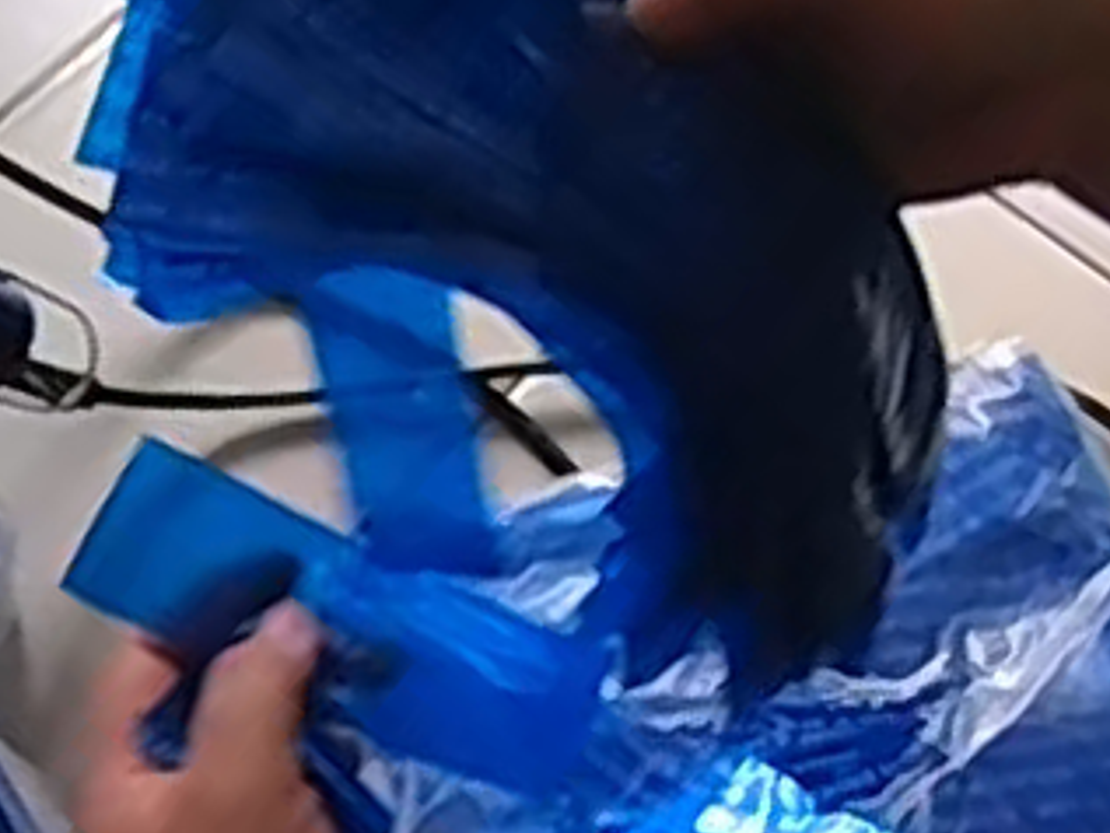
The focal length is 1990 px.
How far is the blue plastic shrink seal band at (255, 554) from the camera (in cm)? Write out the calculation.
Edges: (89, 523), (584, 756)
Real size ≈ 12.2 cm
Size in the image = sqrt((584 - 89)^2 + (756 - 523)^2) = 547 px
Distance = focal length * real size / size in the image = 1990 * 12.2 / 547 = 44.4 cm
